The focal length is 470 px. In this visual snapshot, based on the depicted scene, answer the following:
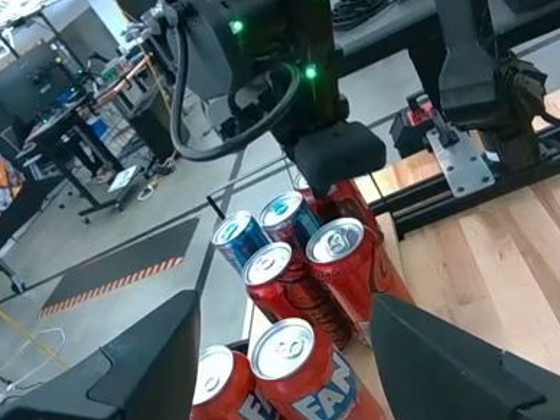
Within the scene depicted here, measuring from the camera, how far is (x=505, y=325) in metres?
0.46

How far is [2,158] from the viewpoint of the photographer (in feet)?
17.06

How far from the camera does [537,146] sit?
578 mm

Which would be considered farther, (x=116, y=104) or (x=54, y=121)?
(x=116, y=104)

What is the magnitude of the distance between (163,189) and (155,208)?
29.0 centimetres

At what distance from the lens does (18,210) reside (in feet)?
17.45

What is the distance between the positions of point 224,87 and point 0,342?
12.587 ft

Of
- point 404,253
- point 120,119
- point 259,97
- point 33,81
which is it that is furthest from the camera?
point 120,119

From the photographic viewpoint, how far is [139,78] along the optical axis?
487.9cm

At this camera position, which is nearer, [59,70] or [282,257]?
[282,257]

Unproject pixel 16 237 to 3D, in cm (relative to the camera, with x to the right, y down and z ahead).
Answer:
(-318.7, 32.9, 538.7)

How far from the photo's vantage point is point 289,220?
46.5 centimetres

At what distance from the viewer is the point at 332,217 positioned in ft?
1.69

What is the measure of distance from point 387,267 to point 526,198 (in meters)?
0.26

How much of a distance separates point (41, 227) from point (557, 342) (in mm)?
5780

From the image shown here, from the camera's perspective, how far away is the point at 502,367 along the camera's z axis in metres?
0.07

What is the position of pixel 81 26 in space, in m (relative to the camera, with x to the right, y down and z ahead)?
(-2.179, -2.006, 5.022)

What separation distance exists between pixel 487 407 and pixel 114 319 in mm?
2924

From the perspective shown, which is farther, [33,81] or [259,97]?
[33,81]

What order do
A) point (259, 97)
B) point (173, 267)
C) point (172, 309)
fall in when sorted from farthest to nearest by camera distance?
point (173, 267) → point (259, 97) → point (172, 309)

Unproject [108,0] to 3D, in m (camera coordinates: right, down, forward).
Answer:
(-1.915, -2.333, 5.151)

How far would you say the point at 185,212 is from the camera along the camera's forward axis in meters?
3.40

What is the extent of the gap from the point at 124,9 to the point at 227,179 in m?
2.98
